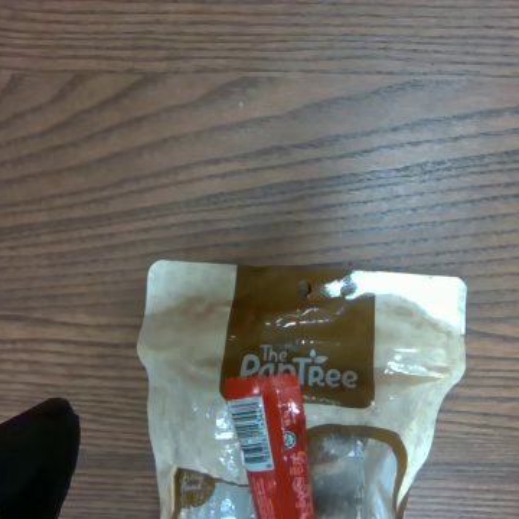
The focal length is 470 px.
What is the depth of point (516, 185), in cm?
23.1
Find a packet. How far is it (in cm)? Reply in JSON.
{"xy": [358, 330], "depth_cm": 22.4}
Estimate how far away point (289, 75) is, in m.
0.229
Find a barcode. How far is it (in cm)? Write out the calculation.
Position in the image: (247, 408)
Opposite edges: (244, 398), (256, 470)
Size in pixels = √((256 - 244)² + (470 - 398)²) = 73 px
Physical size ≈ 3.3 cm
Depth = focal length × physical size / size in pixels = 470 × 3.3 / 73 = 21.2 cm
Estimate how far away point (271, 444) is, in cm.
20.3
